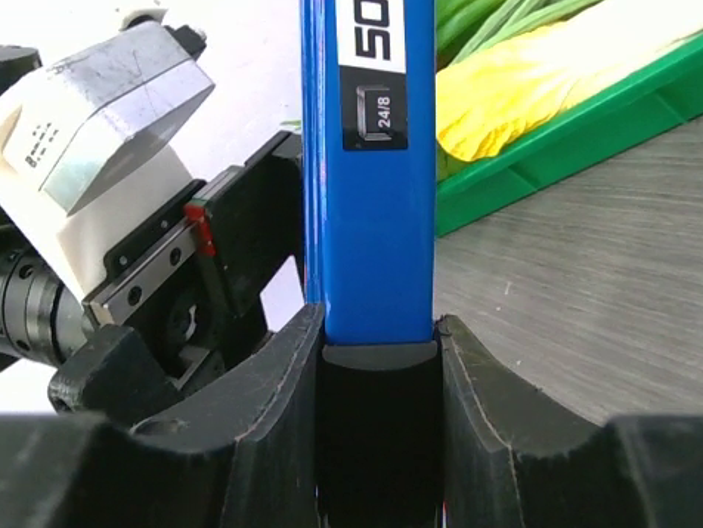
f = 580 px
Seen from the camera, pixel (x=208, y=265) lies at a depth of 0.203 meters.
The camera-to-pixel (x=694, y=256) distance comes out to 0.318 meters.
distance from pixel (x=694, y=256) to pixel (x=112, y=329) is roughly 0.308 meters
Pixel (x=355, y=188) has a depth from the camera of 0.114 meters.
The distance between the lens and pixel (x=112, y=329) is 0.152 meters.
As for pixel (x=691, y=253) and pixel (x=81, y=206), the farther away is pixel (x=691, y=253).
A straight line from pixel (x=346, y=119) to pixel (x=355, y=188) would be 0.014 meters long.
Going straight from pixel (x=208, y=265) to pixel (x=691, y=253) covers 0.272 meters.
